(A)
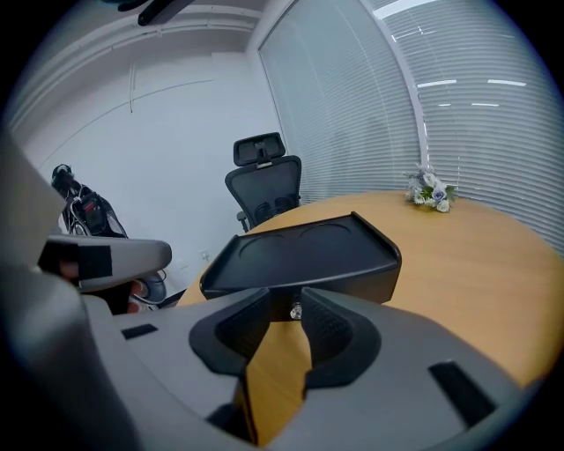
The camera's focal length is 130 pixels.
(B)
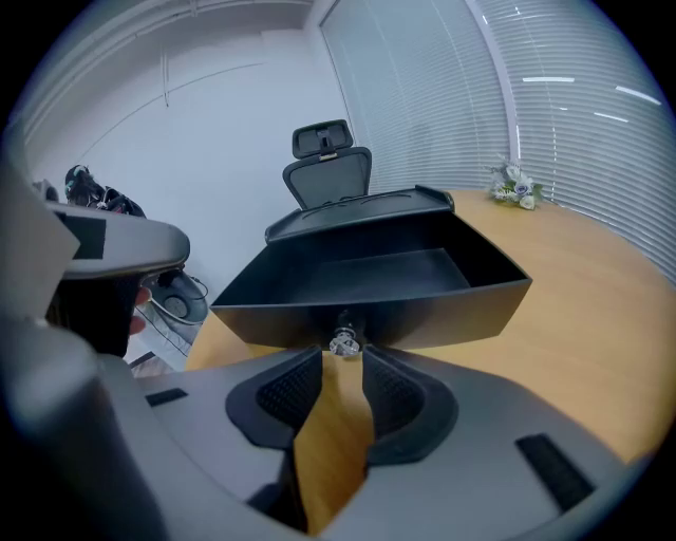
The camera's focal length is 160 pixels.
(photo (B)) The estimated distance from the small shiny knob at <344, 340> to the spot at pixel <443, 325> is 3 inches.
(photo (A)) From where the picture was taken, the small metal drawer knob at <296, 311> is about 5 inches away.
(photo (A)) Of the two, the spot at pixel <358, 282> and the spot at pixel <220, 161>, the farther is the spot at pixel <220, 161>.
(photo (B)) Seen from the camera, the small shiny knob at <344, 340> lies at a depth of 4 inches.
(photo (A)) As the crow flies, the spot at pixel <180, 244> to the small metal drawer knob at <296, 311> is 54 inches.
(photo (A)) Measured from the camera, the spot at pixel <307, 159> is 41 inches away.
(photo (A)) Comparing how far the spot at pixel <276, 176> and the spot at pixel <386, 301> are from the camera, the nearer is the spot at pixel <386, 301>.
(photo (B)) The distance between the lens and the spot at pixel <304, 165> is 28 inches.
